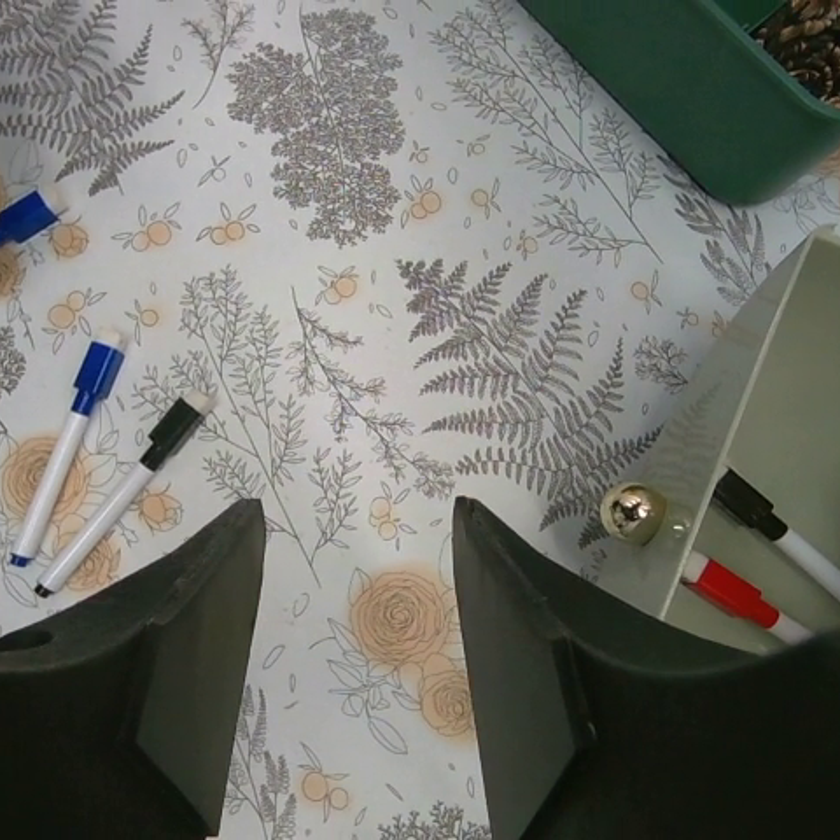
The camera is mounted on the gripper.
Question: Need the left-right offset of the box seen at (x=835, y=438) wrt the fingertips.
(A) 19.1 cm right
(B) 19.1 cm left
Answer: (A)

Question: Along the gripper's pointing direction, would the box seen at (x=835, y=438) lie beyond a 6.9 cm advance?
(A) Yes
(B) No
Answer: (A)

